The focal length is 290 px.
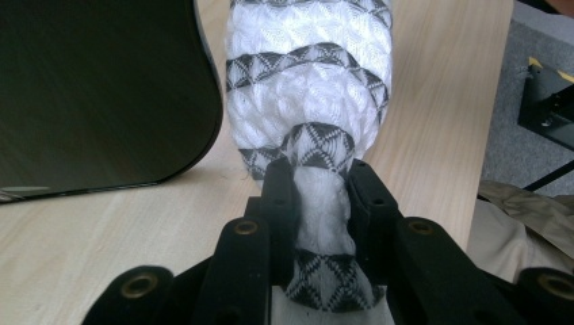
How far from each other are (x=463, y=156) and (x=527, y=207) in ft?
0.52

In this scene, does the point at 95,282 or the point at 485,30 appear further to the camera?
the point at 485,30

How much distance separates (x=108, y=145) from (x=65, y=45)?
0.197ft

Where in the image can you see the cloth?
(312,75)

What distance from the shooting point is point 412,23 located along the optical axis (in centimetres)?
26.6

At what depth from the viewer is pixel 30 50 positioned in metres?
0.09

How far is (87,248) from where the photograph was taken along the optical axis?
17.3 cm

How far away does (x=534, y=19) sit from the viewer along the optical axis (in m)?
1.19

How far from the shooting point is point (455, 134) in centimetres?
23.4

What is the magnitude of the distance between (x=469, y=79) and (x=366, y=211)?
0.24 meters

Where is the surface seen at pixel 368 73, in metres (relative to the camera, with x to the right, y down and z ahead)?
(0.025, -0.028, 0.091)

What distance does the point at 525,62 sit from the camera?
1110 mm

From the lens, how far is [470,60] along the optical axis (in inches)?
10.32

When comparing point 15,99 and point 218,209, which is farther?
point 218,209

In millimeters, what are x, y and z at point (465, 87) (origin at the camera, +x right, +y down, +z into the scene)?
(153, -65, 251)

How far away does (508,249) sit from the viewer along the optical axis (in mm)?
269

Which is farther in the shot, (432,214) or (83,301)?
(432,214)

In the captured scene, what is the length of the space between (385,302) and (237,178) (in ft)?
0.45

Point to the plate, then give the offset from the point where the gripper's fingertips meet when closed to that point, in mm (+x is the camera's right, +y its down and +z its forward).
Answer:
[102,87], offset (-81, -37, -1)
